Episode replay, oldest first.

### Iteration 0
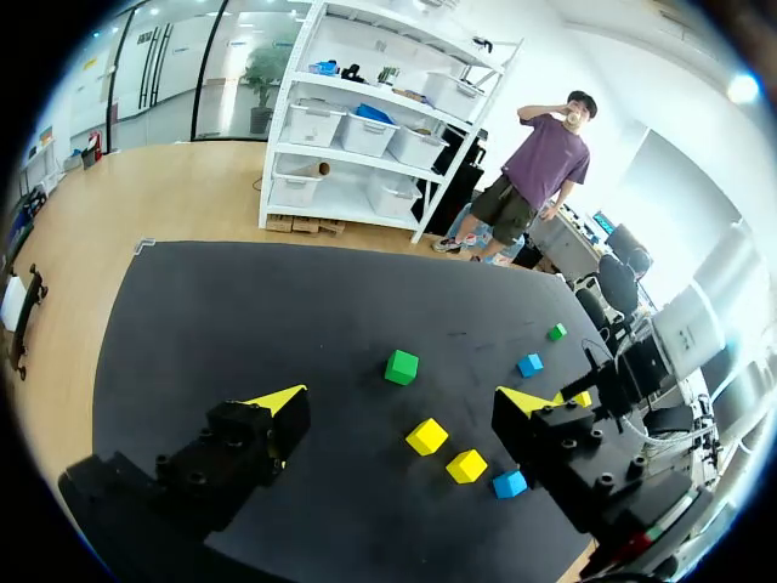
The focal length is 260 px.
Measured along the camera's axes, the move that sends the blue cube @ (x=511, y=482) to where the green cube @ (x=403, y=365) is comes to 13.2 cm left, 14.7 cm up and 6.7 cm forward.

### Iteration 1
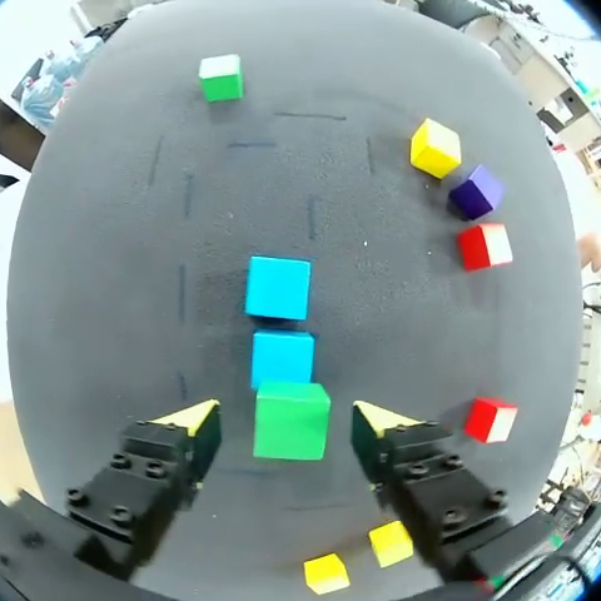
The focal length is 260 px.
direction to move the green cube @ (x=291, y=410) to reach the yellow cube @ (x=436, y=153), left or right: right
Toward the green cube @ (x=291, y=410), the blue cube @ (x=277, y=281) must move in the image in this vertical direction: down.
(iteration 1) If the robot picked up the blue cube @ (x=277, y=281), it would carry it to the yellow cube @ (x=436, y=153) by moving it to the right in the frame.
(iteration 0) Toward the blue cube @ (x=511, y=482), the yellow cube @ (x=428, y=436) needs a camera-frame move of 10.7 cm right, 7.7 cm down and 1.5 cm back.
